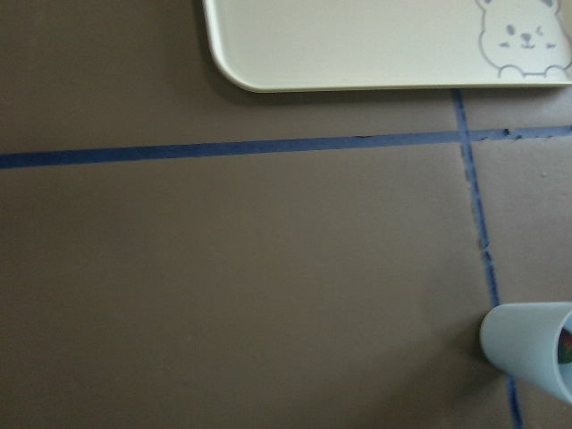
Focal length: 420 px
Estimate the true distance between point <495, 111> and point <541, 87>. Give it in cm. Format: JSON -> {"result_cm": 5.9}
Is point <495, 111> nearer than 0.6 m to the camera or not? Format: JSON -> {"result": true}
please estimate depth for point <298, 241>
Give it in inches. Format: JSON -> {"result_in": 12.7}
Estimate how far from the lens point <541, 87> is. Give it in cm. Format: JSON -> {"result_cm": 39.2}
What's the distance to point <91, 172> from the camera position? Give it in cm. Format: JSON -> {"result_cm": 28.9}
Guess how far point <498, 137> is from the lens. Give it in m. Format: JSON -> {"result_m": 0.377}
